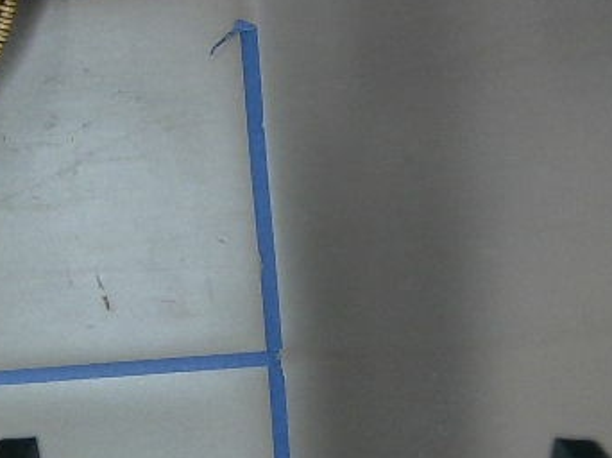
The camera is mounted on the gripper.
| the spot at [544, 49] depth (from camera) | 48.1 cm |
| distance from camera to the spot at [256, 174] | 49.2 cm |
| the spot at [539, 92] depth value | 48.7 cm |
| estimated depth of the spot at [127, 385] | 52.7 cm |
| distance between the spot at [539, 92] and the spot at [17, 84] | 30.0 cm |
| the spot at [17, 84] observed depth | 46.8 cm |
| the spot at [38, 161] camera range | 48.2 cm |
| the spot at [213, 15] distance from lens | 46.4 cm |
